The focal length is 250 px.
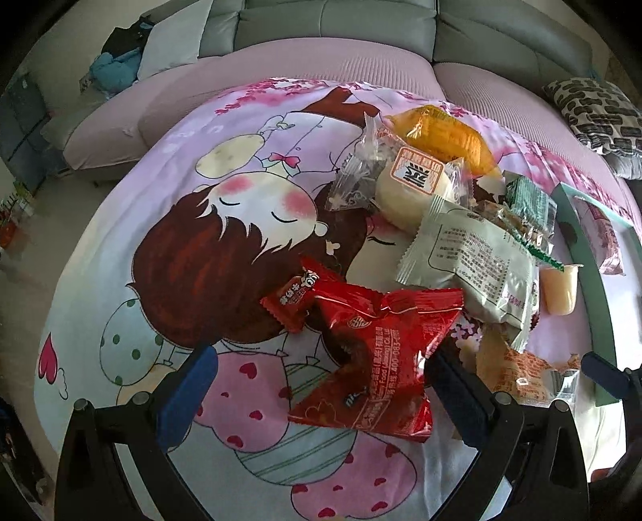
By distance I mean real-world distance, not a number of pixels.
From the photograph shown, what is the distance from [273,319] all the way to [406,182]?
0.374 feet

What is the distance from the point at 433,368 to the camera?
0.307ft

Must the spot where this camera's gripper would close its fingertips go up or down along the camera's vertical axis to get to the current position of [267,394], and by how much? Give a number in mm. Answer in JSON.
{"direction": "down", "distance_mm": 29}

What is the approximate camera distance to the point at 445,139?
163 millimetres

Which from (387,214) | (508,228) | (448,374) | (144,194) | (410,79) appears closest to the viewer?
(448,374)

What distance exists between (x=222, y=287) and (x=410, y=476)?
0.158m

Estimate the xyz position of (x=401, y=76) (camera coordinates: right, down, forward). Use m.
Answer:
(0.160, -0.396, 0.349)

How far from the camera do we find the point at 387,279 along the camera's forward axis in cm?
14.9

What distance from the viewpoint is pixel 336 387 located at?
96mm

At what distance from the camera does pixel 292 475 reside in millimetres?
98

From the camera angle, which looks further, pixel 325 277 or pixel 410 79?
pixel 410 79

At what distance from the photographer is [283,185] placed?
7.12 inches

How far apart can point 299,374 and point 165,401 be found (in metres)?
0.076

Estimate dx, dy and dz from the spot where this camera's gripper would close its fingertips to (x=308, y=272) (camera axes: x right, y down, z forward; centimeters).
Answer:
(-0.6, -3.7, 0.4)

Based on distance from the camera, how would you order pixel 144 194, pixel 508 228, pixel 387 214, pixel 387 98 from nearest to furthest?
pixel 508 228, pixel 387 214, pixel 144 194, pixel 387 98

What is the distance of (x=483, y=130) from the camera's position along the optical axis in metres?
0.233

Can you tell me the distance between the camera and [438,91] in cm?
36.1

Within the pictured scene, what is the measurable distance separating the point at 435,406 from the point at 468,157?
0.633 feet

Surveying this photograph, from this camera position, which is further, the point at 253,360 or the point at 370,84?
the point at 370,84

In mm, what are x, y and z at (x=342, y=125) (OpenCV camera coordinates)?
(22, -148, 209)

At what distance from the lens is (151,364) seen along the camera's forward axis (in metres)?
0.119

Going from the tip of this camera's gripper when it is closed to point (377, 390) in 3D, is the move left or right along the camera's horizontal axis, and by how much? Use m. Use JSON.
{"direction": "right", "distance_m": 0.022}

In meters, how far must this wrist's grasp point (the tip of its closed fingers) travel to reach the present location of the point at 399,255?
0.077

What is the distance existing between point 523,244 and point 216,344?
195 mm

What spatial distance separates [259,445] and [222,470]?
30 millimetres

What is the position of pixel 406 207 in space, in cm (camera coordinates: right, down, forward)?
(5.4, -4.3, 14.4)

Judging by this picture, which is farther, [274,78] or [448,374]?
[274,78]
